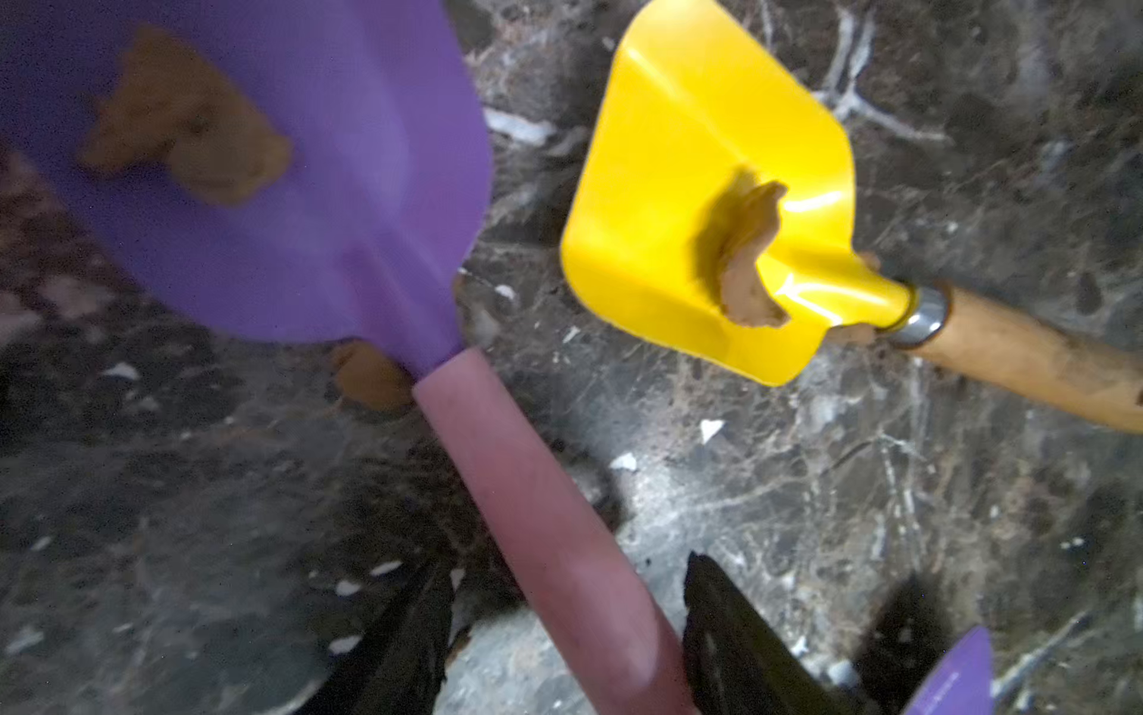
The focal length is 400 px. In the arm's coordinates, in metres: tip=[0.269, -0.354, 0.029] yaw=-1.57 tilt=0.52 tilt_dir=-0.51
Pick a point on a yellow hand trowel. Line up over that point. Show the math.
Yellow hand trowel: at (712, 125)
Going straight down, the gripper lands at: (548, 545)
Offset right in the image ≈ 0.038 m
Offset up in the image ≈ 0.101 m
Image right, in the arm's axes = (cos(yaw), sin(yaw)) = (cos(-1.57), sin(-1.57)) = (0.001, -1.000)
Image up, in the arm's axes = (-sin(yaw), cos(yaw)) = (1.000, 0.001)
Move = offset right × image right + offset up × image up = 0.038 × (0.001, -1.000) + 0.101 × (1.000, 0.001) = (0.101, -0.038) m
New position = tip + move = (0.269, -0.354) + (0.101, -0.038) = (0.370, -0.392) m
Distance to move = √(0.101² + (-0.038)²) = 0.108 m
Lined up before moving (within 0.02 m)? 0.108 ≥ 0.02, so no
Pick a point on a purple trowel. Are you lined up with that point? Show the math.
Purple trowel: at (335, 257)
Going straight down, the gripper lands at: (548, 545)
Offset right in the image ≈ -0.049 m
Offset up in the image ≈ 0.069 m
Image right, in the arm's axes = (cos(yaw), sin(yaw)) = (cos(-1.57), sin(-1.57)) = (0.001, -1.000)
Image up, in the arm's axes = (-sin(yaw), cos(yaw)) = (1.000, 0.001)
Move = offset right × image right + offset up × image up = -0.049 × (0.001, -1.000) + 0.069 × (1.000, 0.001) = (0.069, 0.049) m
New position = tip + move = (0.269, -0.354) + (0.069, 0.049) = (0.338, -0.305) m
Distance to move = √(0.069² + 0.049²) = 0.085 m
Lined up (within 0.02 m)? 0.085 ≥ 0.02, so no
